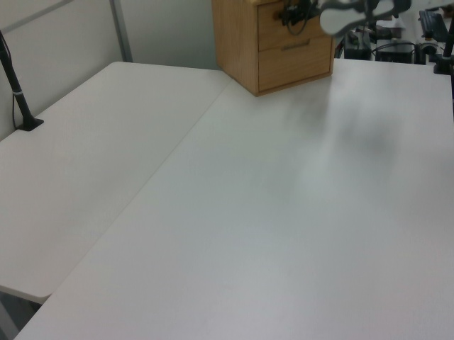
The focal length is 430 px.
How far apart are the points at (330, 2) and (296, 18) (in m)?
0.252
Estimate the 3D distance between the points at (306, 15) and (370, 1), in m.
0.340
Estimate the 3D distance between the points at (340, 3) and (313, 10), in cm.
19.8
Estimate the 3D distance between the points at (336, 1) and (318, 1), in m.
0.129
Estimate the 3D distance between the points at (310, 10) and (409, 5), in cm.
35.4
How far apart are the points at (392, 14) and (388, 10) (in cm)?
1.3
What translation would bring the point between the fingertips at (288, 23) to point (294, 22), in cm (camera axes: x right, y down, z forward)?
1.8, -0.3, -0.4
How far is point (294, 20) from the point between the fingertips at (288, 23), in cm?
2.3
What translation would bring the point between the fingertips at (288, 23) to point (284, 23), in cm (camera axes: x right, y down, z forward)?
-1.7, 0.8, -2.3
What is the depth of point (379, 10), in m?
1.036
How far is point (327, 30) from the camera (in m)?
1.156
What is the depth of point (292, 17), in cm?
137.0
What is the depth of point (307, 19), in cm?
140.8
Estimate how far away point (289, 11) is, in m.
1.328
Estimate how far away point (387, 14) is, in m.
1.034
